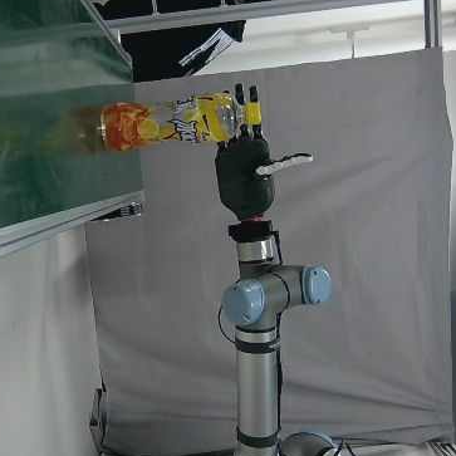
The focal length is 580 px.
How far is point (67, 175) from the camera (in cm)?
56.8
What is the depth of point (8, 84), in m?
0.411
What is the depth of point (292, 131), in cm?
144.0
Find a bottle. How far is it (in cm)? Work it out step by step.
Pixel: (201, 118)
Edges: (170, 102), (174, 141)
Span in pixels = √((174 − 170)² + (141 − 102)²) = 39 px
Physical span ≈ 5.8 cm
Depth = focal length × physical span / span in pixels = 580 × 5.8 / 39 = 86.3 cm
